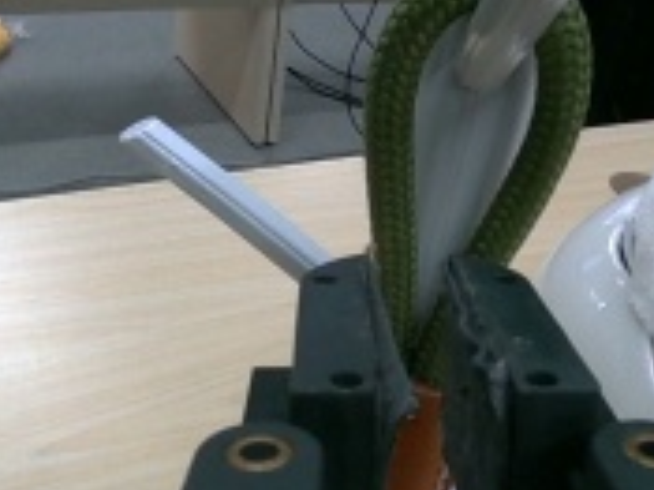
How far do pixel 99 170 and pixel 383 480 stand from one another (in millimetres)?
1721

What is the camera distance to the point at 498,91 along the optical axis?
0.091m

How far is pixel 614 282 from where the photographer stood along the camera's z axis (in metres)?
0.225

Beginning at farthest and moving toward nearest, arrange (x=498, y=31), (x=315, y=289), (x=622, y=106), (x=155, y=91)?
(x=155, y=91), (x=622, y=106), (x=315, y=289), (x=498, y=31)

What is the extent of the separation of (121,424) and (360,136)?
5.563ft

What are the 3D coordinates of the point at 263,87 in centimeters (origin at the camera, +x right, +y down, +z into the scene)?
(-13.9, -34.6, 181.1)

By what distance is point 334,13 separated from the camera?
7.331 feet

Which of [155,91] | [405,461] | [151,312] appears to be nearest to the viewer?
[405,461]

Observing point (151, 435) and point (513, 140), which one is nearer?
point (513, 140)

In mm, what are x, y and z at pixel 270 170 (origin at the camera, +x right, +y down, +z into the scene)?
(-32, -43, 471)

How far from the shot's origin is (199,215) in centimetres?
42.2

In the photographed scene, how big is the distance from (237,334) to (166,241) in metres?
0.076

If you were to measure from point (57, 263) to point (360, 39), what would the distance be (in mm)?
1920

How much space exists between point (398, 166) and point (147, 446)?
0.740 feet

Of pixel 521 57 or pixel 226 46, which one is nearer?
pixel 521 57

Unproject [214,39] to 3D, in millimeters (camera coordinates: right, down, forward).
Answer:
(-271, -498, 1990)

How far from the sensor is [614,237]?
0.238 m

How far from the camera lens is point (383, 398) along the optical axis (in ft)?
0.265

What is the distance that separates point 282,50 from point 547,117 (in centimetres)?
173.2

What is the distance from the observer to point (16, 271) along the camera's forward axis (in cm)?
36.6

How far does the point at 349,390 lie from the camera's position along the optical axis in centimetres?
7.7

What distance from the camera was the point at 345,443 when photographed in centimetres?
7.7

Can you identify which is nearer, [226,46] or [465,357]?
[465,357]
